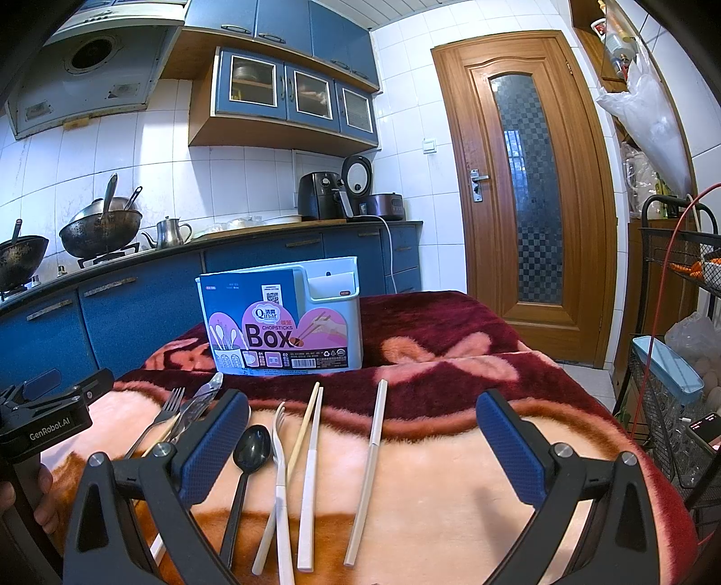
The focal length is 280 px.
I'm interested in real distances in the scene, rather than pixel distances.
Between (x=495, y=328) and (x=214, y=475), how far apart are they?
0.359 meters

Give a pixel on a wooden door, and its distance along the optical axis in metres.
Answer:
[523, 179], 1.108 metres

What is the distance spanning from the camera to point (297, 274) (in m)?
0.260

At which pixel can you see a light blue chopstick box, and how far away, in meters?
(284, 315), 0.270 meters

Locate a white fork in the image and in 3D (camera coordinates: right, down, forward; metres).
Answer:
(279, 454), at (-0.051, 0.090, 0.152)

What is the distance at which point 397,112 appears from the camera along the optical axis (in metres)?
1.395

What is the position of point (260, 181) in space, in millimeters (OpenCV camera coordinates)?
(-533, -697, 1282)

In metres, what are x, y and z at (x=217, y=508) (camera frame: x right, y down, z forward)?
(-0.085, 0.117, 0.117)

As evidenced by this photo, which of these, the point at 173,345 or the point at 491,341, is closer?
the point at 491,341

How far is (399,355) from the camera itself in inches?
13.31

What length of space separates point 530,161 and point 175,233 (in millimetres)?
1673

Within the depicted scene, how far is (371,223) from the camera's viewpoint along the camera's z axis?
1205 mm

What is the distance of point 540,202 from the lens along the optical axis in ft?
3.588

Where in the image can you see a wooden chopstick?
(303, 427)

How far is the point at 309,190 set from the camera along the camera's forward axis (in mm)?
1245

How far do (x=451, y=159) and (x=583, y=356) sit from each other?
51.66 inches

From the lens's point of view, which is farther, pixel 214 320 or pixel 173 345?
pixel 173 345

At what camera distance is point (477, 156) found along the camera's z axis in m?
1.204

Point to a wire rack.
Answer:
[655, 403]

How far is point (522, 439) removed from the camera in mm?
69

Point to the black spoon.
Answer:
(252, 447)

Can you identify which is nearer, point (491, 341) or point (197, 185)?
point (491, 341)

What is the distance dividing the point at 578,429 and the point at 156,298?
814 mm
